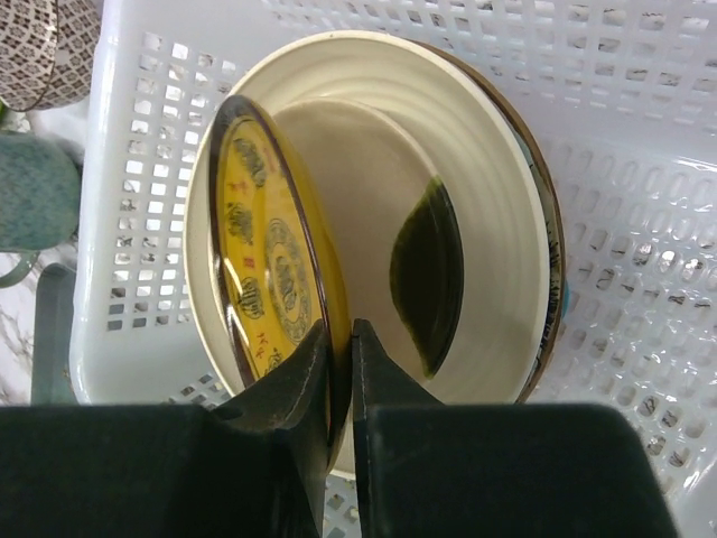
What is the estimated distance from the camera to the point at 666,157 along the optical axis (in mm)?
188

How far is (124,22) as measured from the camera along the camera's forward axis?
201 millimetres

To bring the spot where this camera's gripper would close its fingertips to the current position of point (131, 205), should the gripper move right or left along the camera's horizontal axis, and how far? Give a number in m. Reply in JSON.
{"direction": "left", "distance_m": 0.118}

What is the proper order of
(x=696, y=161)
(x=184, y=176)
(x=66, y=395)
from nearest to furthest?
(x=696, y=161), (x=184, y=176), (x=66, y=395)

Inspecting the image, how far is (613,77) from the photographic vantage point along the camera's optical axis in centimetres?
16.2

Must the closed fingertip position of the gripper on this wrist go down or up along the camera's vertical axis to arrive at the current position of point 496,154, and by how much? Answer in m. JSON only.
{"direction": "up", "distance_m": 0.060}

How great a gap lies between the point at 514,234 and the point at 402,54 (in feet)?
0.257

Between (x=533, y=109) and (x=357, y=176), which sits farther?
(x=533, y=109)

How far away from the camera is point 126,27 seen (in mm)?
202

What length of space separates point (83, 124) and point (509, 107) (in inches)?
15.81

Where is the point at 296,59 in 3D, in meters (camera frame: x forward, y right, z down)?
(0.192, -0.029, -0.093)

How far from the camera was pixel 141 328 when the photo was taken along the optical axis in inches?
10.48

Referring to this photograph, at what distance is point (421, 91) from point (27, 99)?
0.353 meters

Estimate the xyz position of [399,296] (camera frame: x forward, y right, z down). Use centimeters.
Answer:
(18.0, 1.5, 1.0)

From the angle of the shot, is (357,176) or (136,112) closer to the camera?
(357,176)

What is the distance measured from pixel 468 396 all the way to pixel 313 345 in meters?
0.080

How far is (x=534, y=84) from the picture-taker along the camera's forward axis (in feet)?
0.624

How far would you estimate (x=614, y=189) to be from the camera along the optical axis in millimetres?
199

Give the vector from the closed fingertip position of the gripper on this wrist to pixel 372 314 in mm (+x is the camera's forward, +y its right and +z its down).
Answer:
(39, 11, -1)

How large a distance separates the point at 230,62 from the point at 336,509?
0.282 metres

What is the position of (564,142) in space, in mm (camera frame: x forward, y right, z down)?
(207, 96, -61)

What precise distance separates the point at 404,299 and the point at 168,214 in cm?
15.4

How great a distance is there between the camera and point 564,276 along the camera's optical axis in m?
0.154

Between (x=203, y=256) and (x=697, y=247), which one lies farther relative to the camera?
(x=203, y=256)

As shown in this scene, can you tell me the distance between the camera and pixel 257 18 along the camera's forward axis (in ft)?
0.736

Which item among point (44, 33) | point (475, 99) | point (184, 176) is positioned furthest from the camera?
point (44, 33)

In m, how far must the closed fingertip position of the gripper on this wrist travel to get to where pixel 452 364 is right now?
0.050
